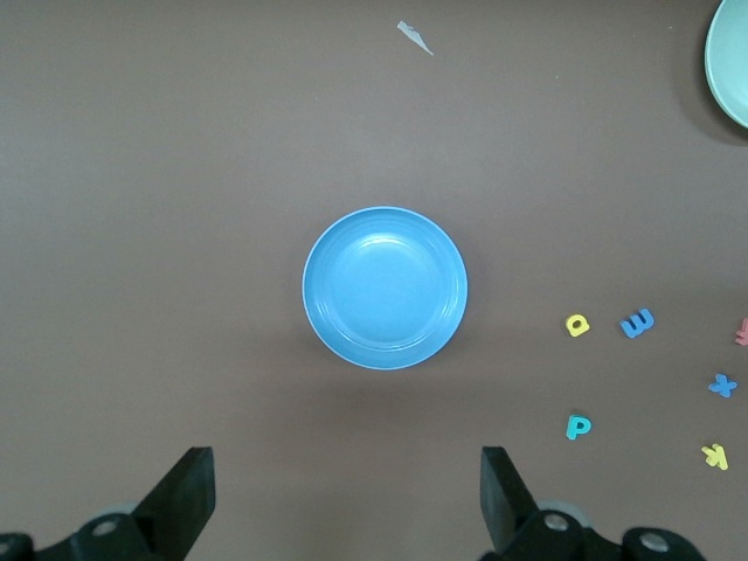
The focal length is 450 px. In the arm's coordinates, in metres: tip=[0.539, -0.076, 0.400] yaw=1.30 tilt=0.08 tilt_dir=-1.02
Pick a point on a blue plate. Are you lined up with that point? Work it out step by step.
Blue plate: pixel (386, 277)
Where the gripper would land: (386, 288)
Error right in the image ≈ -0.001 m
Error up in the image ≈ 0.013 m
Image right, in the arm's axes = (cos(yaw), sin(yaw)) = (cos(1.30), sin(1.30)) = (0.267, 0.964)
Image up, in the arm's axes = (-sin(yaw), cos(yaw)) = (-0.964, 0.267)
Move = error right × image right + error up × image up = -0.001 × (0.267, 0.964) + 0.013 × (-0.964, 0.267) = (-0.013, 0.003) m
Target = tip + move = (0.539, -0.076) + (-0.013, 0.003) = (0.526, -0.073) m
Length of the move = √((-0.013)² + 0.003²) = 0.013 m
Lined up (within 0.02 m)? 0.013 < 0.02, so yes
